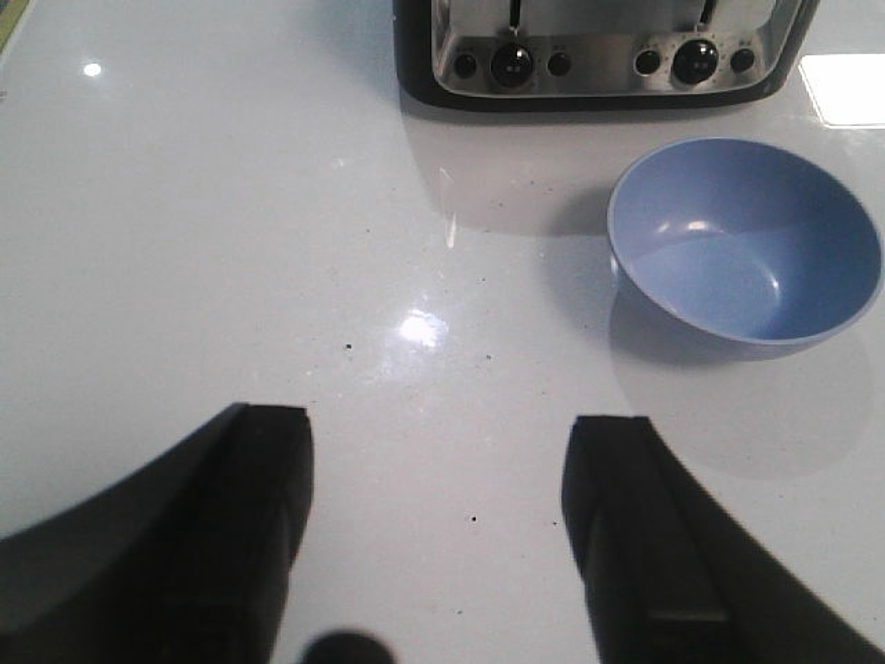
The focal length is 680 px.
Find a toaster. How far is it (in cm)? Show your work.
Position in the image: (468, 54)
Opposite edges: (396, 55), (795, 55)
Size in pixels = 795 - 396 = 399 px
True size: about 25.5 cm
Distance from the camera = focal length * true size / size in pixels = 680 * 25.5 / 399 = 43.5 cm
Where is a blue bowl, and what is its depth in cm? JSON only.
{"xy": [741, 242], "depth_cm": 40.4}
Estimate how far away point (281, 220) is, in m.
0.435
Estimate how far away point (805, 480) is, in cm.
33.4
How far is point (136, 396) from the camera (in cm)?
36.9
